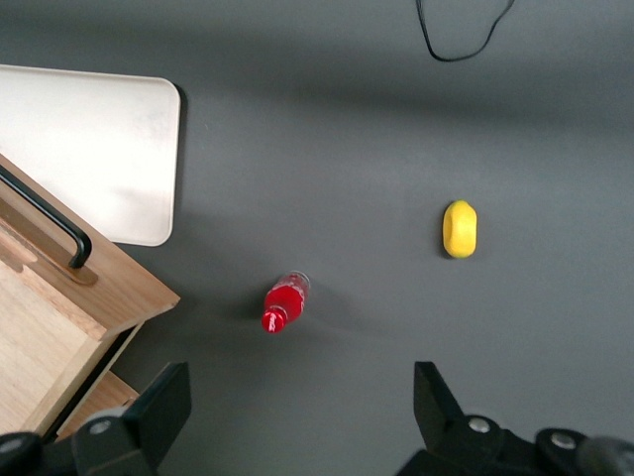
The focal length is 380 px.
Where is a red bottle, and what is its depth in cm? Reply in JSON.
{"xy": [284, 301], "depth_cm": 48.4}
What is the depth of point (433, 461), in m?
0.077
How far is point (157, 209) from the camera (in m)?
0.632
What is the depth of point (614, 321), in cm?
60.4
